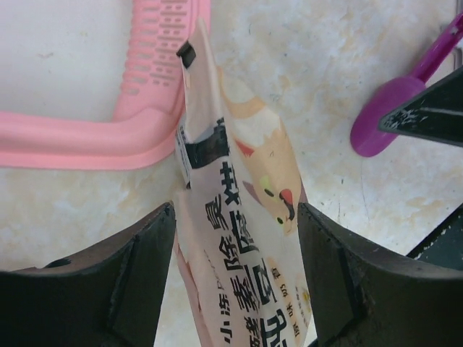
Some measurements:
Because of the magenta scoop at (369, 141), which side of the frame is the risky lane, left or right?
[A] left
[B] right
B
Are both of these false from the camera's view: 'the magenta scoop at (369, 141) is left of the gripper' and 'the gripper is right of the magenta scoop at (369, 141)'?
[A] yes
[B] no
A
